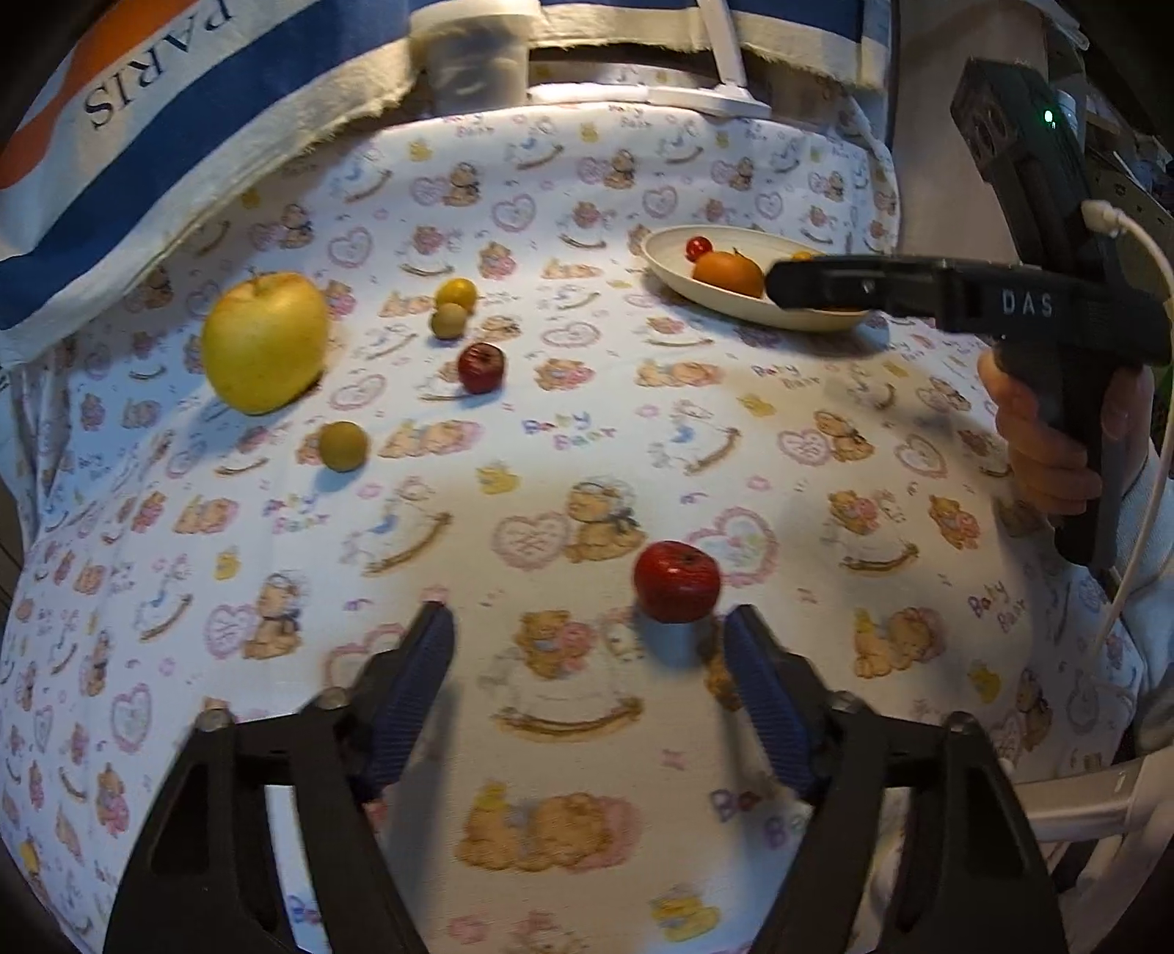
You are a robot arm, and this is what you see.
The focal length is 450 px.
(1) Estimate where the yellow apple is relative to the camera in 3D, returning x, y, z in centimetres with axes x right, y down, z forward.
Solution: (-17.0, -8.5, 18.7)
